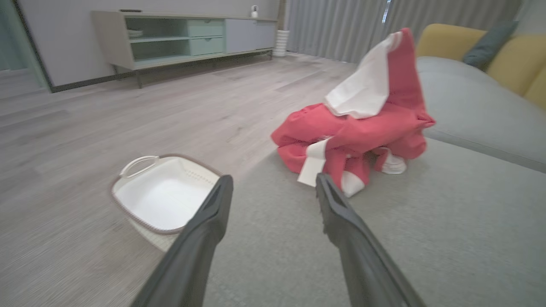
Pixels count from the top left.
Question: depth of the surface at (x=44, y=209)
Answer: 65.2 cm

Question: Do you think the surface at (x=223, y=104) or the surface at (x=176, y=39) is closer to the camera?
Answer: the surface at (x=223, y=104)

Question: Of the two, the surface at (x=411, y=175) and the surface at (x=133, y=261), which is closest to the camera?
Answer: the surface at (x=411, y=175)

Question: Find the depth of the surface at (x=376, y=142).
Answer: 23.4 cm

